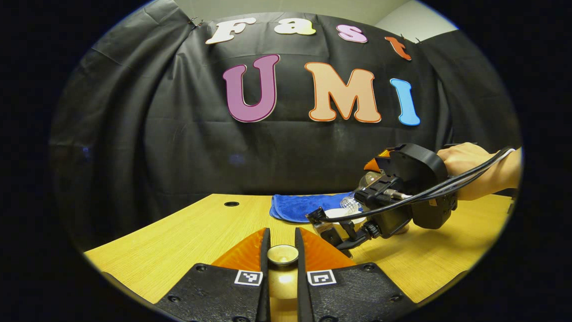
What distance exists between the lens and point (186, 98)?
56.8cm

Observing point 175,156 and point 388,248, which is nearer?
point 388,248

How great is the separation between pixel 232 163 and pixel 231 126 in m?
0.17

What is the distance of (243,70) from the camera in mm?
587

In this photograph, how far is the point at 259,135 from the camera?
24.06 inches

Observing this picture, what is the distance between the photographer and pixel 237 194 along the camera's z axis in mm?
629

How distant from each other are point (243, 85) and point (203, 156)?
1.249ft

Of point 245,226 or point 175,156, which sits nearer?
point 245,226

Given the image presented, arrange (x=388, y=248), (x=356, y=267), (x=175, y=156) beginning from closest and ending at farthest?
(x=356, y=267), (x=388, y=248), (x=175, y=156)

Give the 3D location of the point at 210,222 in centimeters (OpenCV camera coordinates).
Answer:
(-18.7, 17.4, 34.3)

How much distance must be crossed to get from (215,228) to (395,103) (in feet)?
2.99

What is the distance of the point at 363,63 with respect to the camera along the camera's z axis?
1.985 feet

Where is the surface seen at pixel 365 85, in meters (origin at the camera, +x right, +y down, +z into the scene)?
(0.367, -0.392, 0.599)

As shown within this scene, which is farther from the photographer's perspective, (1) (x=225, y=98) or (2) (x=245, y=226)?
(1) (x=225, y=98)

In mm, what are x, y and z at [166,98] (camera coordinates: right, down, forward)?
(-523, -314, 509)

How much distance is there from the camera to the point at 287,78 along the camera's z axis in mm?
596

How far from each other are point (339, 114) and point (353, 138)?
12.5 cm

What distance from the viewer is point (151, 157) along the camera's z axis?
0.48 metres

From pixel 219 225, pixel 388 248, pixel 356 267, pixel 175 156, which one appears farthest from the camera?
pixel 175 156

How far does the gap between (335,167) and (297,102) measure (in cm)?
33.3

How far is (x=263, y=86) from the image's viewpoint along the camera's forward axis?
0.54 metres

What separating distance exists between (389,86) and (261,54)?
2.159 ft

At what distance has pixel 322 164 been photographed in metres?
0.62
